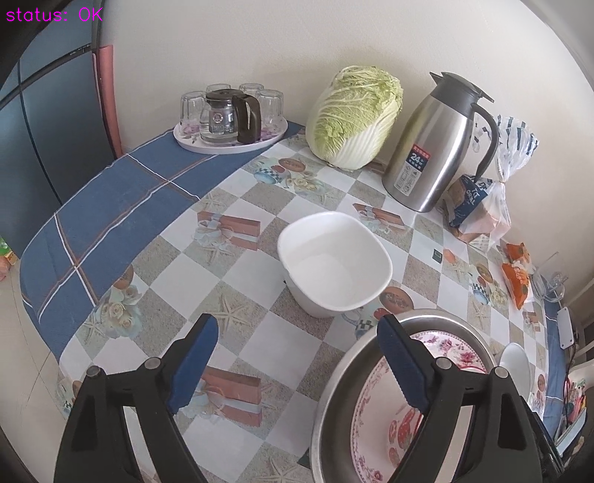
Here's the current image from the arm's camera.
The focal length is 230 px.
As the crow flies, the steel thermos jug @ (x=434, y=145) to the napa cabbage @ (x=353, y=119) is 14.5 cm.
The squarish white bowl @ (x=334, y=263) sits 28.4 cm from the camera.
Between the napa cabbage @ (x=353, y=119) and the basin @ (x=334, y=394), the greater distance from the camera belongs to the napa cabbage.
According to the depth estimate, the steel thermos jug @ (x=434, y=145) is 29.8 cm from the camera.
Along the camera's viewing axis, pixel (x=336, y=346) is 22.8 cm out.
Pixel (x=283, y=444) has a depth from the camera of 16.0 cm.
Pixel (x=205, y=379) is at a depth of 18.6 cm.
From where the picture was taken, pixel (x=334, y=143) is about 36.0 cm away.
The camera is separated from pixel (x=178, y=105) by 64.0 cm.
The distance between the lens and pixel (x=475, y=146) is 28.4 cm.
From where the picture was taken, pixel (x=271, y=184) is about 36.1 cm away.
